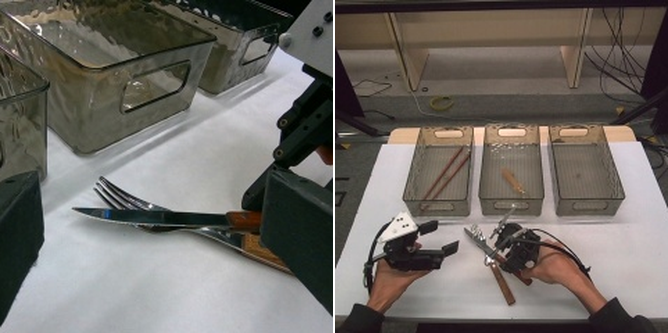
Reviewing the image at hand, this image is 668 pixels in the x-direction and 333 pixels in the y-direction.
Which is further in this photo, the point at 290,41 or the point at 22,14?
the point at 22,14

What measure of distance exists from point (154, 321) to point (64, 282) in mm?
53

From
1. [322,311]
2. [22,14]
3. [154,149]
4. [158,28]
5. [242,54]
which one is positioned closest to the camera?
[322,311]

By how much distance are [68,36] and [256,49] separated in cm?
24.1

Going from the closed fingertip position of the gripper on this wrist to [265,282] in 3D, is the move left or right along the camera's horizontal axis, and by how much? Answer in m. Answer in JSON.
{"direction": "right", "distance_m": 0.066}

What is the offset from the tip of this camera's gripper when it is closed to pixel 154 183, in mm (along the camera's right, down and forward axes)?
(-5, 6, 121)

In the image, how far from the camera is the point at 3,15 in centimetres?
22.5

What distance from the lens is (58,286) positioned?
6.23 inches

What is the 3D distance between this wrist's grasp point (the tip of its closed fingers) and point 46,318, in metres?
0.094

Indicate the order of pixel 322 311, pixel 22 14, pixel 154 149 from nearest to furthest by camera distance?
pixel 322 311
pixel 154 149
pixel 22 14

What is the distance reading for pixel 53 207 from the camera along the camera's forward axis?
194 mm

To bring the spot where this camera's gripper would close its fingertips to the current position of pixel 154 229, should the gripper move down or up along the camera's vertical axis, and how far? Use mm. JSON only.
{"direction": "down", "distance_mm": 35}

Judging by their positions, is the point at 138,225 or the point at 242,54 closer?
the point at 138,225

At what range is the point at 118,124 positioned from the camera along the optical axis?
0.242m

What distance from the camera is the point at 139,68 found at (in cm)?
21.7

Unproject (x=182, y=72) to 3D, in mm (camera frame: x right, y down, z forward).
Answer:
(15, -95, 309)

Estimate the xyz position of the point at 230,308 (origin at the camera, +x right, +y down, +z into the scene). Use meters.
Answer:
(0.036, 0.081, 0.177)

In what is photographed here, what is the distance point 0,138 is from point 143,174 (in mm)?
114

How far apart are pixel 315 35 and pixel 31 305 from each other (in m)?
0.197

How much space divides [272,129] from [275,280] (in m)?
0.186

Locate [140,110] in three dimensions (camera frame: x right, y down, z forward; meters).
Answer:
(-0.022, -0.048, 0.255)

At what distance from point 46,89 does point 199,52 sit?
0.510 ft

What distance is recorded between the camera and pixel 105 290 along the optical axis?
164mm

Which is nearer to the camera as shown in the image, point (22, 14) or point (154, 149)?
point (154, 149)

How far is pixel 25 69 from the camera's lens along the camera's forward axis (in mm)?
172

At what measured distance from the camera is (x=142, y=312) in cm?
16.1

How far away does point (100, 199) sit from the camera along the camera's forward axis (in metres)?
0.210
